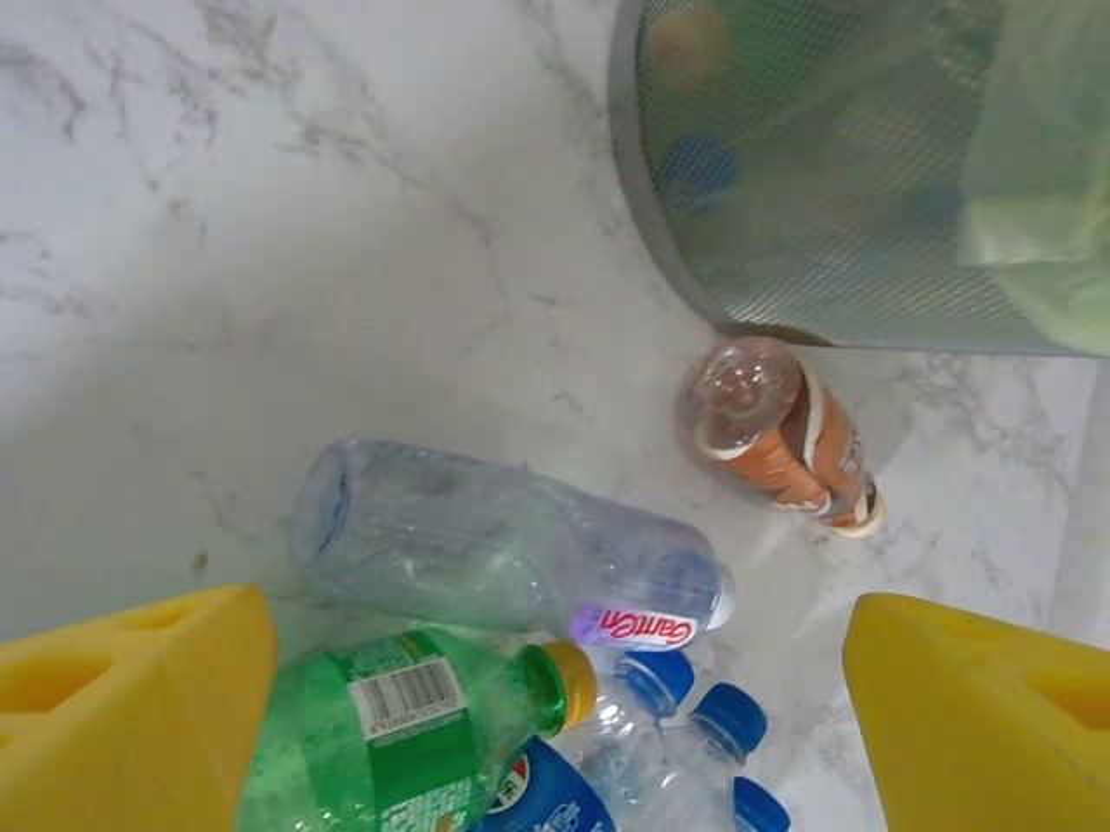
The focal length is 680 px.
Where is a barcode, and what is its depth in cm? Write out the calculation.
Pixel: (406, 697)
Endpoints: (359, 712), (456, 679)
Size in pixels = sqrt((456 - 359)^2 + (712 - 679)^2) = 102 px
Physical size: about 3.0 cm
Depth = focal length * physical size / size in pixels = 680 * 3.0 / 102 = 20.0 cm
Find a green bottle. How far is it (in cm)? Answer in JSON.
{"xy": [391, 735], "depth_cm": 18.3}
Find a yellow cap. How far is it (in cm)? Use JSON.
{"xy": [580, 683], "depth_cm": 24.0}
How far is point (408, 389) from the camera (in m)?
0.24
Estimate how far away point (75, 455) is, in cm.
18.4
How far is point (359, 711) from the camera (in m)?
0.18
